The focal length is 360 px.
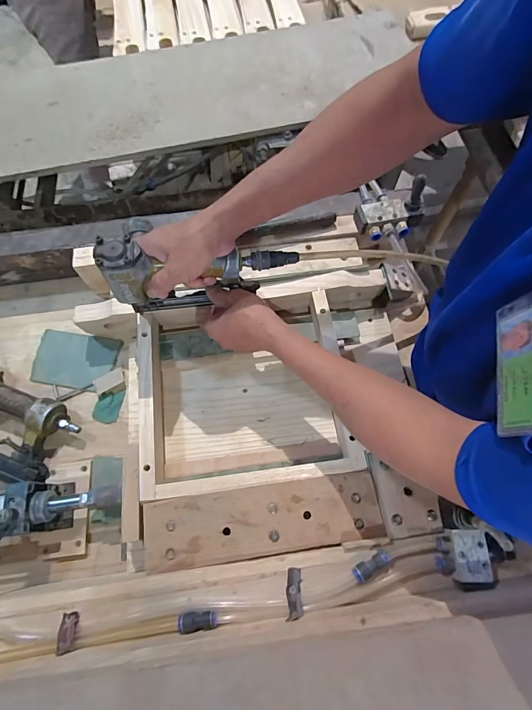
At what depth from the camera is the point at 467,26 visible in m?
0.276

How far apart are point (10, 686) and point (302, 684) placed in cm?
26.0

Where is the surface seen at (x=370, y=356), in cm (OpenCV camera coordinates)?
(16.7, 0.2, 57.9)

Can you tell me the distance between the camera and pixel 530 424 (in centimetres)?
24.3

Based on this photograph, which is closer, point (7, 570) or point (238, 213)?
point (238, 213)

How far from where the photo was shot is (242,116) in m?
0.640

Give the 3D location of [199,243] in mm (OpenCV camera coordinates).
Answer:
(-75, -125, 405)

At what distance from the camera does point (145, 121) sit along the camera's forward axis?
649 mm

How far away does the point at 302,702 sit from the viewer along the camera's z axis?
30.8 centimetres

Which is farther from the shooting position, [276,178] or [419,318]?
[419,318]

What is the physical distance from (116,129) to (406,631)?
0.824 meters

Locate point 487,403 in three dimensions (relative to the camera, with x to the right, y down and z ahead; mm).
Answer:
(207, 45, 339)

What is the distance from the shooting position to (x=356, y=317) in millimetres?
606

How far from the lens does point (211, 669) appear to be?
0.316 meters

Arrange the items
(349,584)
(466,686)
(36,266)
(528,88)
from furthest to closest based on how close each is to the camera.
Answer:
1. (36,266)
2. (349,584)
3. (466,686)
4. (528,88)

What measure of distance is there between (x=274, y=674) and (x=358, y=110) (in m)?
0.526

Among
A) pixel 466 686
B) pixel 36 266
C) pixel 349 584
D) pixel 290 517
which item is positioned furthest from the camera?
pixel 36 266

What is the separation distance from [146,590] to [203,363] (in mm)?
303

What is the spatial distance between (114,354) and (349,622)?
1.617 ft

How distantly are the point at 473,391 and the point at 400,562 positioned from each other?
0.210 meters

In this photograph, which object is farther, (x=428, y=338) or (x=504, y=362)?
(x=428, y=338)

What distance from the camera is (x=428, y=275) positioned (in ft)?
4.638

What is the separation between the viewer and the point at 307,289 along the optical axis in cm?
56.8
